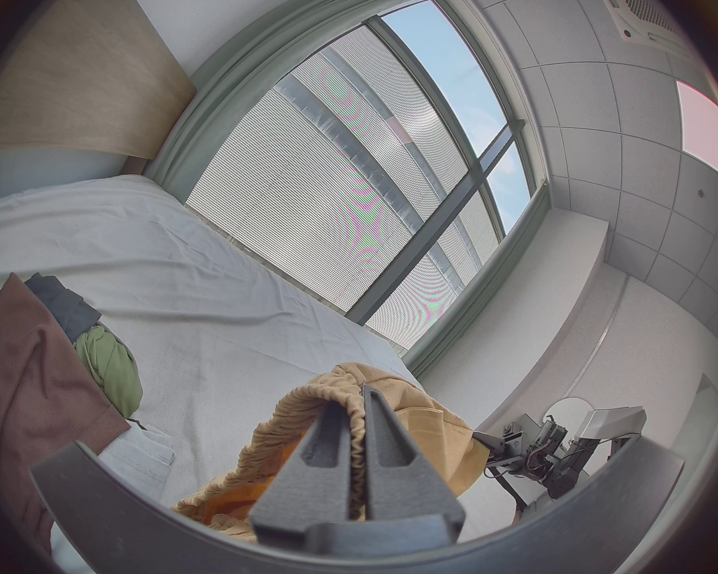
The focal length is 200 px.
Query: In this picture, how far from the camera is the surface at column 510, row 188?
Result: That's 173.1 cm.
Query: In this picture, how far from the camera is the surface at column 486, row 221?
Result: That's 176.7 cm.
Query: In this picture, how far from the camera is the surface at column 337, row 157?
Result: That's 108.5 cm.
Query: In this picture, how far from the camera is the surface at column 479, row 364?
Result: That's 175.1 cm.
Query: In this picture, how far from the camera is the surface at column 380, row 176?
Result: That's 125.0 cm.
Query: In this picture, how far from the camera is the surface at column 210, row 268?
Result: That's 59.1 cm.
